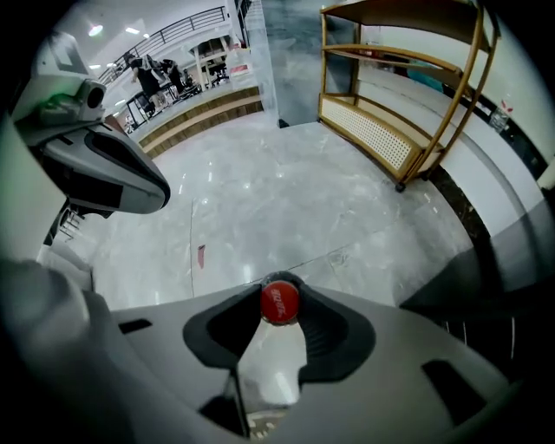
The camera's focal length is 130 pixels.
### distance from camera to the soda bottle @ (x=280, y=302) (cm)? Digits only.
9.2

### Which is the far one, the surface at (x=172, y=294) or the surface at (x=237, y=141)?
surface at (x=237, y=141)

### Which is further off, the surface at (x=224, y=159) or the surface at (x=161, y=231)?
surface at (x=224, y=159)

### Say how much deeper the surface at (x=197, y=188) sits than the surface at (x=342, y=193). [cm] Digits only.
11.0

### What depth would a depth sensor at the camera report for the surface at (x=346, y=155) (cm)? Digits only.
55.2

